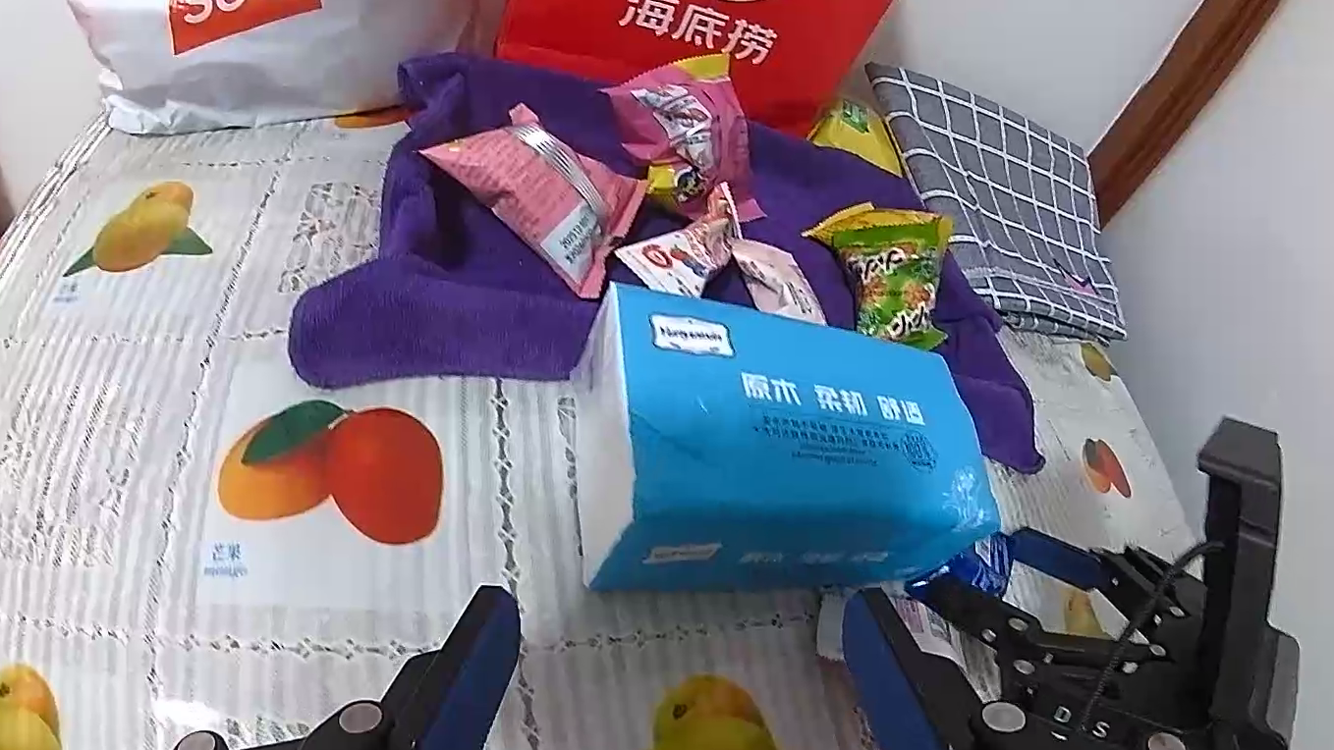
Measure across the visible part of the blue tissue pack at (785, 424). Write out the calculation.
Real span: about 9.9 cm
Edge pixels: (784, 317), (788, 588)
Span in the image = sqrt((788 - 784)^2 + (588 - 317)^2) = 271 px
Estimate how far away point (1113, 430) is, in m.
0.42
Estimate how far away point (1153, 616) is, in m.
0.19
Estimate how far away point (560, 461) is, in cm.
21.9
